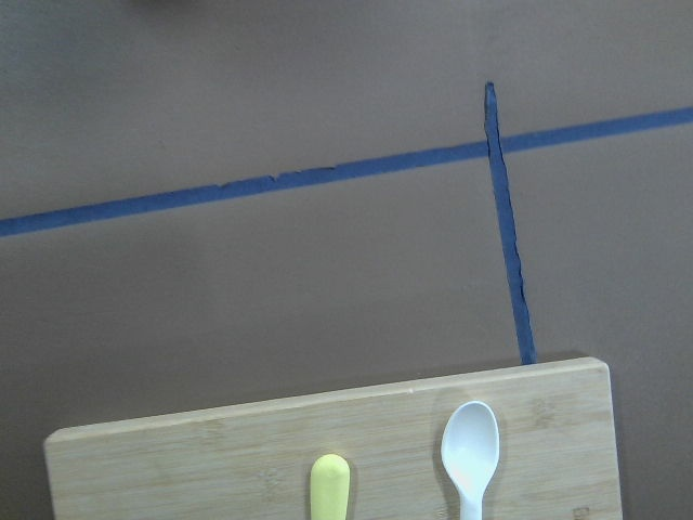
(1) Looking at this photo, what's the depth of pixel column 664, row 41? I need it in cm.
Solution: 31.0 centimetres
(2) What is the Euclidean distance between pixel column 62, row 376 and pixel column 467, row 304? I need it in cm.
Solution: 24.7 centimetres
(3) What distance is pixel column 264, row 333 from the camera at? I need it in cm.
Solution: 30.4 centimetres
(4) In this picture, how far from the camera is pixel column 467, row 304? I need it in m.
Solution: 0.310 metres
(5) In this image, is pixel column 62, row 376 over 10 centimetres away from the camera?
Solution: yes
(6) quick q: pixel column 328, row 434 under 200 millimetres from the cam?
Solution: no
